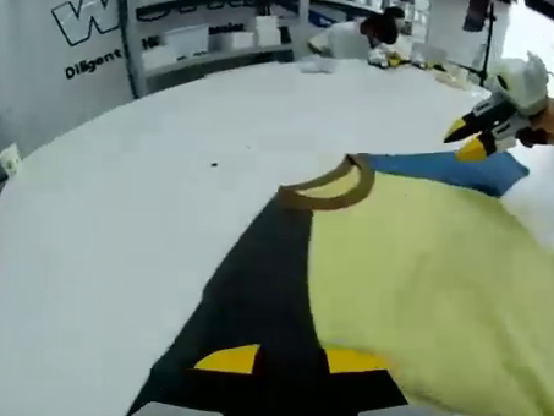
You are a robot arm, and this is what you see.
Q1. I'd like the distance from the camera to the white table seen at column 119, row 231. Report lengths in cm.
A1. The depth is 25.8 cm.

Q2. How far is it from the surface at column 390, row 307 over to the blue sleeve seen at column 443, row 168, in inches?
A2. Straight line: 10.8 in.

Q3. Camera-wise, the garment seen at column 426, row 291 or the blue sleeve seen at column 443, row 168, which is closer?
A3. The garment.

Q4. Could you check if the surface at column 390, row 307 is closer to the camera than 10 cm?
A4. No.

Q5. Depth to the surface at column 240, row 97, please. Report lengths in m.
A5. Somewhere near 0.598 m.

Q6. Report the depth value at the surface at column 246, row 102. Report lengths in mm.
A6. Roughly 560 mm from the viewpoint.

